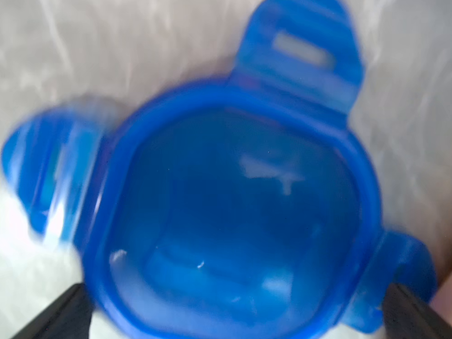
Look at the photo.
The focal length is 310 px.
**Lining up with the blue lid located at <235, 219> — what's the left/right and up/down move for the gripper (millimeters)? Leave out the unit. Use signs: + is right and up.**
-1, 24

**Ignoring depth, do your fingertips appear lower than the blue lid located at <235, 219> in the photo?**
yes

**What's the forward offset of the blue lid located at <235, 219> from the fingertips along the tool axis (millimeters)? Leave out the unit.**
6

